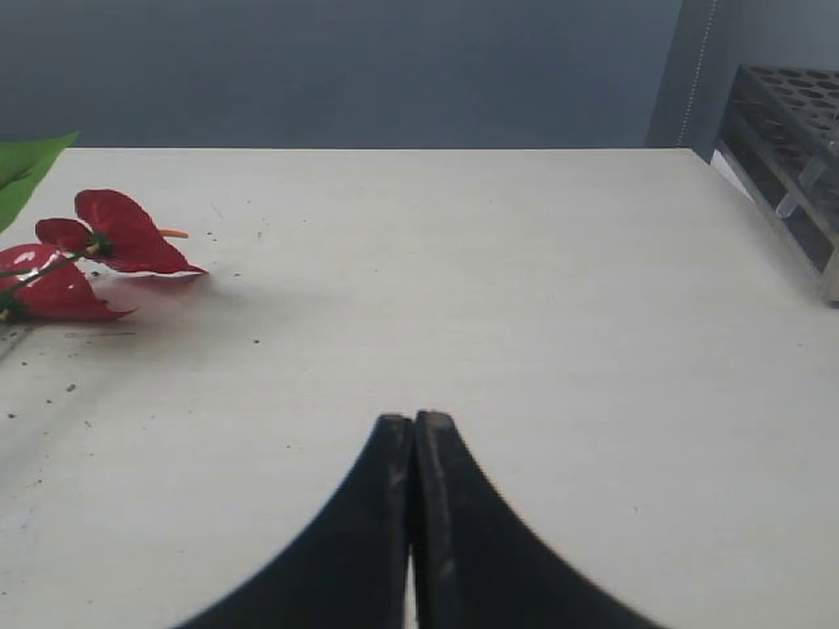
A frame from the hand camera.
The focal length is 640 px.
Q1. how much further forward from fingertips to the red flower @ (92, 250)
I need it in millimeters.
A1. 299 millimeters

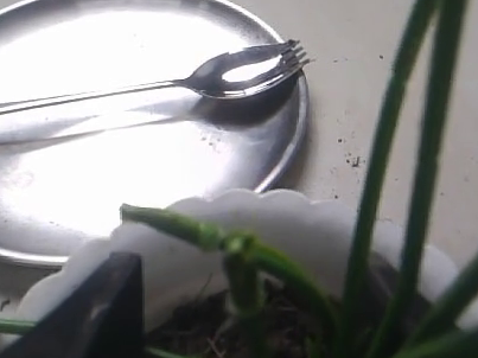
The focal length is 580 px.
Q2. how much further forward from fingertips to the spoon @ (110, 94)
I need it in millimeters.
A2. 215 millimeters

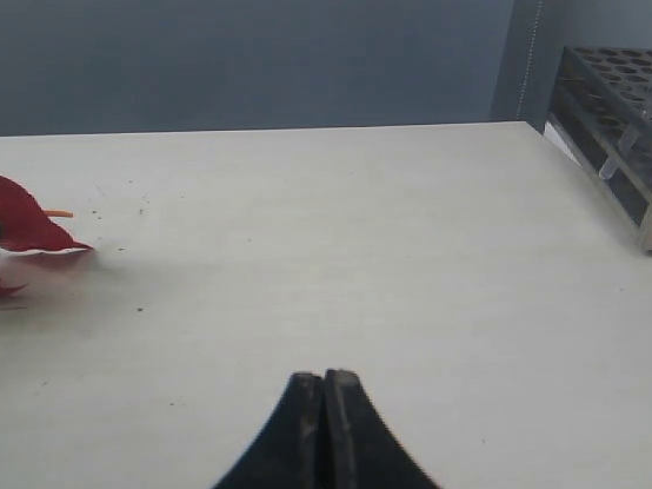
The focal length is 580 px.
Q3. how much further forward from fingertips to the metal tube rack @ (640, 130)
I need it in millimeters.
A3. 362 millimeters

